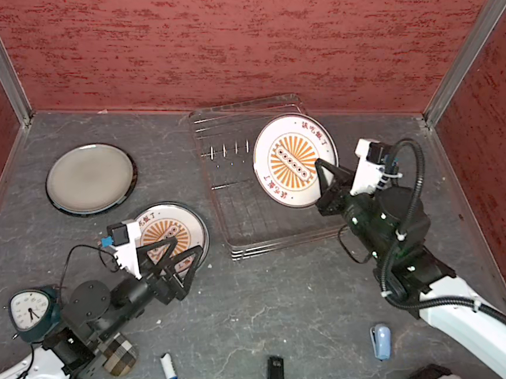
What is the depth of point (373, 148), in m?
0.669
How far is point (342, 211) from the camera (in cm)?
70.1
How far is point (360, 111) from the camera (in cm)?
128.5
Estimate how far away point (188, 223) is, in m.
0.981
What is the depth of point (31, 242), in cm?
97.5
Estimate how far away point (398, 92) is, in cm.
123.1
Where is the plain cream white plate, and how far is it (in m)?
(88, 179), 1.057 m
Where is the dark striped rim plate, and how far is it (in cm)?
(87, 180), 105.5 cm
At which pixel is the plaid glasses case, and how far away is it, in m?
(122, 355), 0.786 m
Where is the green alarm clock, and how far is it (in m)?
(39, 310), 0.833 m
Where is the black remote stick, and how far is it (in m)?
(275, 367), 0.783 m
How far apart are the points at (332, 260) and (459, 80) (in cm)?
63.5
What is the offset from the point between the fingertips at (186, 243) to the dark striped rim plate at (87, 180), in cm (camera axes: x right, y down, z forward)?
-26.3, -9.4, 30.3
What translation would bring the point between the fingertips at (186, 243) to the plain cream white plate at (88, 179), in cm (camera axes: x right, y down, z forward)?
-26.1, -9.5, 30.4
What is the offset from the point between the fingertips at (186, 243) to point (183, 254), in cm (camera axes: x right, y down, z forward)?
-0.2, 0.3, -6.5
